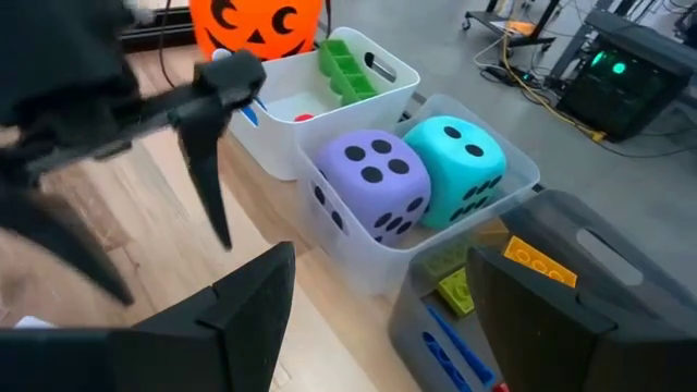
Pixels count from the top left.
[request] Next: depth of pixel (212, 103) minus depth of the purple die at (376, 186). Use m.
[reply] About -0.071 meters.
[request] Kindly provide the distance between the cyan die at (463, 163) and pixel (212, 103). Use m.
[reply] About 0.202 meters.
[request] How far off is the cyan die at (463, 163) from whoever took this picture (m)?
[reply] About 0.299 meters.
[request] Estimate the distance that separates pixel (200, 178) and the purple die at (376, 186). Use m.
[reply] About 0.124 meters.
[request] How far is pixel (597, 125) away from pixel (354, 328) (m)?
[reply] About 2.744 meters.
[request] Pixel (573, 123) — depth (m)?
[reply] About 2.406 meters.
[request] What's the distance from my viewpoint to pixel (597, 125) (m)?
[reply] About 2.372 meters.
